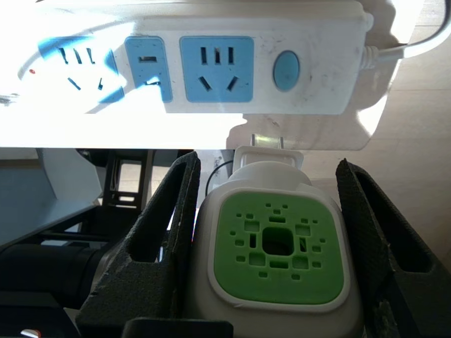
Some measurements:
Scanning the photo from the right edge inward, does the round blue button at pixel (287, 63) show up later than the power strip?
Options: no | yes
no

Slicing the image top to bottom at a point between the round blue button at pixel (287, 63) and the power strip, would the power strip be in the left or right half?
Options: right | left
left

